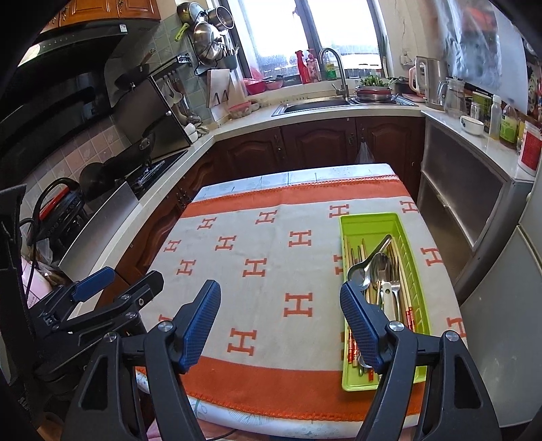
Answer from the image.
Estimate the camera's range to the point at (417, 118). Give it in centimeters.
about 75.4 cm
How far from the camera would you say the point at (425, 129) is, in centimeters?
about 75.3 cm
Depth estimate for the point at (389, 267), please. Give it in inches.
about 11.9 in
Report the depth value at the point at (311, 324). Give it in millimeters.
about 292 mm
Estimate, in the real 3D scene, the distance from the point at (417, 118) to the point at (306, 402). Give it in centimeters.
about 116.2 cm
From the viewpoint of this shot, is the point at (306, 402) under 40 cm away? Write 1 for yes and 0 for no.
1
